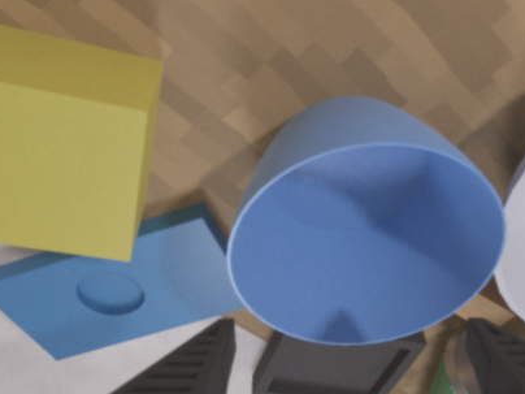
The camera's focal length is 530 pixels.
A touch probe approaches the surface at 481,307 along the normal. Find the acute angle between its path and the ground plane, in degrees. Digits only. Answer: 90
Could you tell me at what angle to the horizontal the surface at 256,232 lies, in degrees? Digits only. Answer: 74
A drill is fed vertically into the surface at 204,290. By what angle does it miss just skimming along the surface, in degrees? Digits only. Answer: 90
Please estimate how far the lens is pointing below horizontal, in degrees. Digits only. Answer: 52
